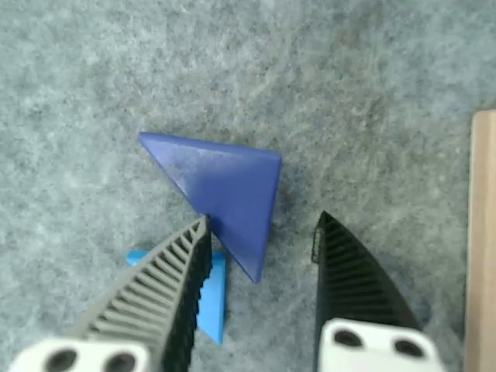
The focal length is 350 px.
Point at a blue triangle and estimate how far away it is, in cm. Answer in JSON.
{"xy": [228, 181], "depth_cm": 10.7}
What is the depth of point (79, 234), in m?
0.116
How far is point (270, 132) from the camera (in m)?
0.111
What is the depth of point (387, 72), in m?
0.109
